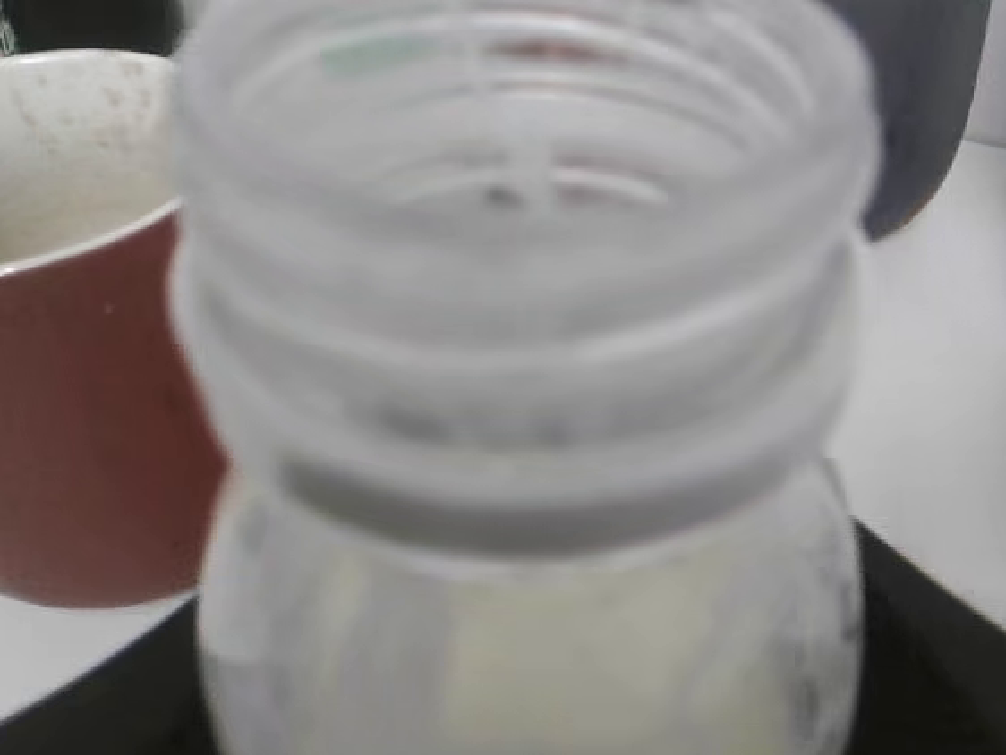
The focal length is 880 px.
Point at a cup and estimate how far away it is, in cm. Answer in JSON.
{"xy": [110, 455], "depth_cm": 14.9}
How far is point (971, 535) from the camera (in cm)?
19.6
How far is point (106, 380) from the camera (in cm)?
14.1
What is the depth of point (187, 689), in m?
0.079
